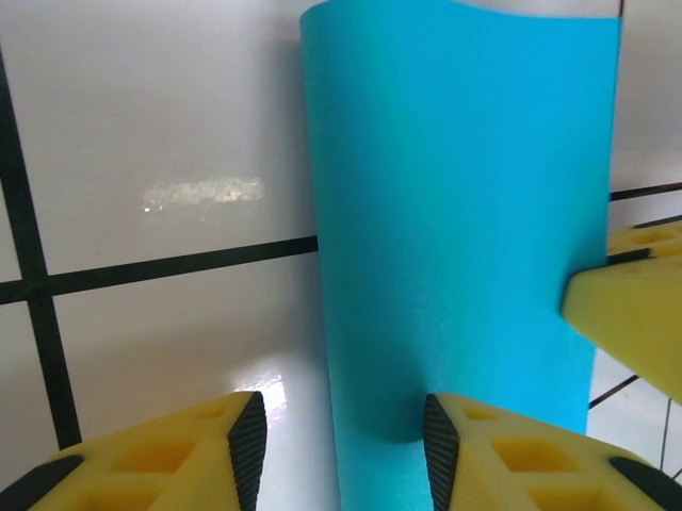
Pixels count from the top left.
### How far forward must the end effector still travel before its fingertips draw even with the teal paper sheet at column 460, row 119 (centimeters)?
2.4cm more.

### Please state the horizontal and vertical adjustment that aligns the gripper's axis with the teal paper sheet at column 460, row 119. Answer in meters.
To center the teal paper sheet at column 460, row 119 on the tool axis, the gripper moves 0.024m to the right and 0.059m up.

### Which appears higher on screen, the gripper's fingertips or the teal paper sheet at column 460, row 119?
In the picture, the teal paper sheet at column 460, row 119 appears higher than the gripper's fingertips.

